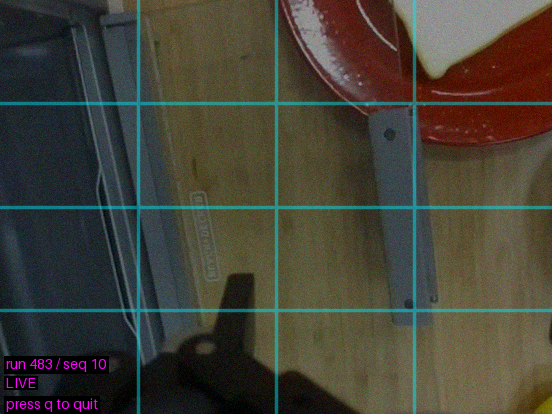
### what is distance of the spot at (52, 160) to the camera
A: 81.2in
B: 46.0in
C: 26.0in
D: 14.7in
D

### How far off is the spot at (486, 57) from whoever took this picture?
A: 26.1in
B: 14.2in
B

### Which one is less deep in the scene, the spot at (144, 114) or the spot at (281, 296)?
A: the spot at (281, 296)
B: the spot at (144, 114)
B

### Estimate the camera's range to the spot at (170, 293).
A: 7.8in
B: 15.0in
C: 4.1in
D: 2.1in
B

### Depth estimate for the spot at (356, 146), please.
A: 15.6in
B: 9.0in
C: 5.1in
A

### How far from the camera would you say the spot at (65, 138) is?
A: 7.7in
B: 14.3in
B

